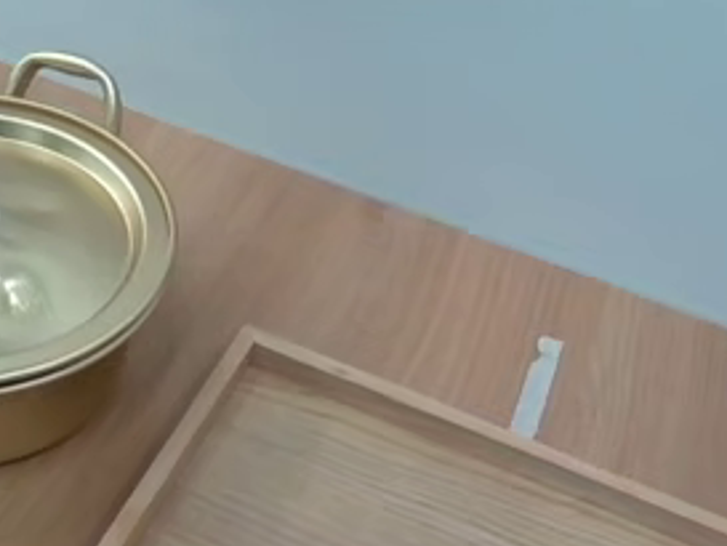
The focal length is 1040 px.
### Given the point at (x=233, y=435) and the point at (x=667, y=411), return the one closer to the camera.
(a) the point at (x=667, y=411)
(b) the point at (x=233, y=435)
b

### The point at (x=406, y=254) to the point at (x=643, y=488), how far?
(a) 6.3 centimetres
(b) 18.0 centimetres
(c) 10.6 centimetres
b

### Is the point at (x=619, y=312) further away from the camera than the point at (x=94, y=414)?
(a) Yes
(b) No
a

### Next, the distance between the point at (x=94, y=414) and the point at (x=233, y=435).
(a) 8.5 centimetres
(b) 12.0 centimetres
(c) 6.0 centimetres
c

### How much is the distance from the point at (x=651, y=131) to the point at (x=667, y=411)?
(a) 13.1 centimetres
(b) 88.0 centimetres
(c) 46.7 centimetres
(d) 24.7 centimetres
a

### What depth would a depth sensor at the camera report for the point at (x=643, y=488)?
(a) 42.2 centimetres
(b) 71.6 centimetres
a

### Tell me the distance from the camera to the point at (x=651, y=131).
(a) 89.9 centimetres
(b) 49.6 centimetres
b

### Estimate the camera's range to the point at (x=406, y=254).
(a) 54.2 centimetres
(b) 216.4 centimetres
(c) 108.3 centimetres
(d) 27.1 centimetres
a

